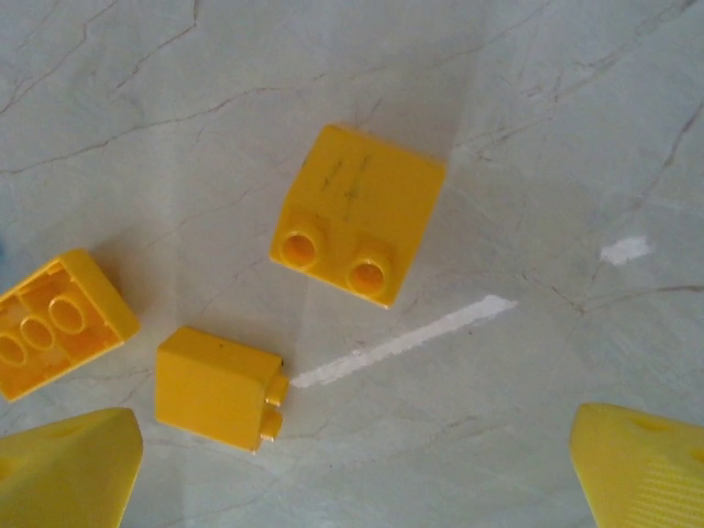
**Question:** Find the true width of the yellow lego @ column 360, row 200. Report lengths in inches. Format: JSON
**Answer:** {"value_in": 1.3}

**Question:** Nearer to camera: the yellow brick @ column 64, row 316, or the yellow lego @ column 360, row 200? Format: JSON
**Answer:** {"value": "yellow lego"}

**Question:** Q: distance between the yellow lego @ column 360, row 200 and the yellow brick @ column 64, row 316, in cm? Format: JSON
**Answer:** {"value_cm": 10.3}

